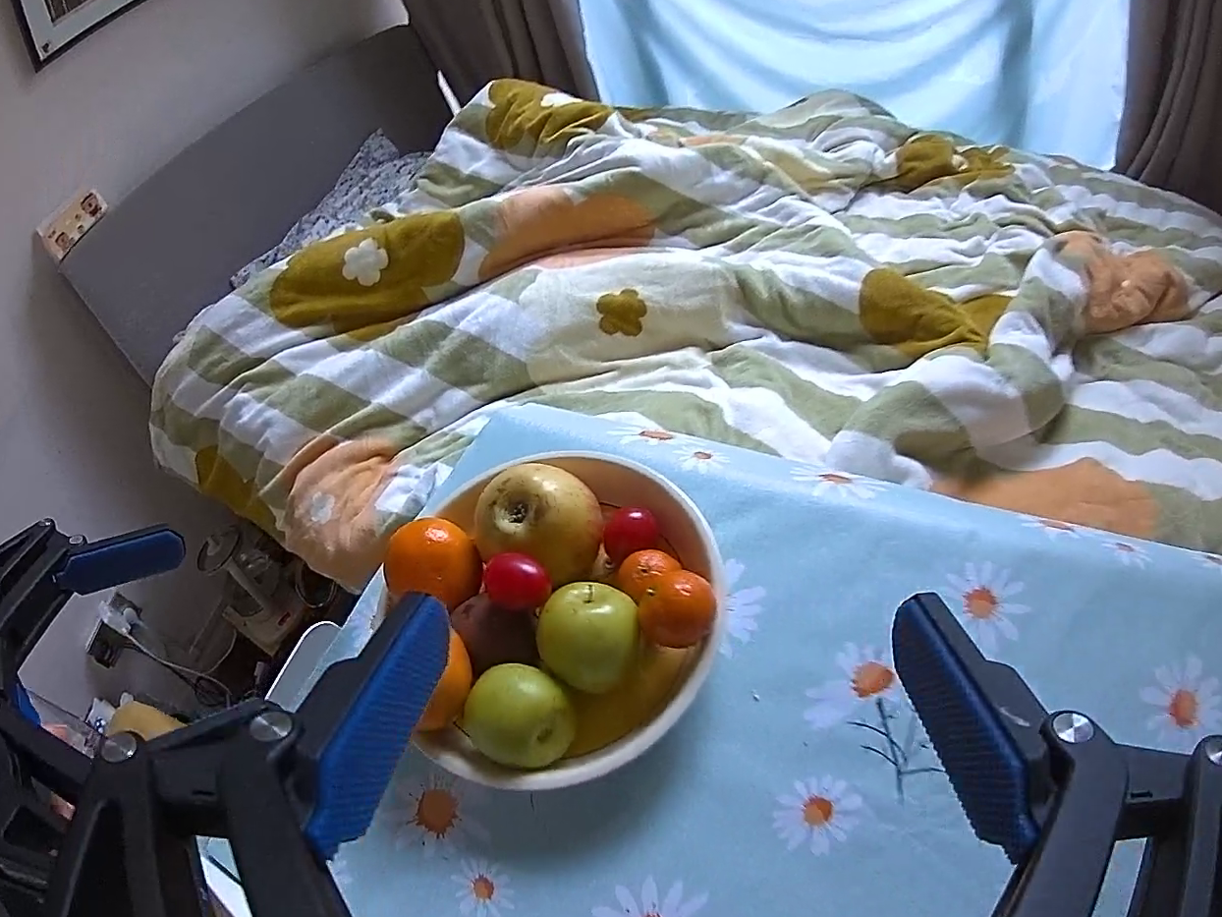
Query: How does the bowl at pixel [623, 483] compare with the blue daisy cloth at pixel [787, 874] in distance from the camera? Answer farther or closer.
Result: farther
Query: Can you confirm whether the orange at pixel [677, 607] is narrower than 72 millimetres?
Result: Yes.
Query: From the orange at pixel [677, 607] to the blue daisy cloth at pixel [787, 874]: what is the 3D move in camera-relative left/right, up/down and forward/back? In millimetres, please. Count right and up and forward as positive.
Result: 51, -125, -43
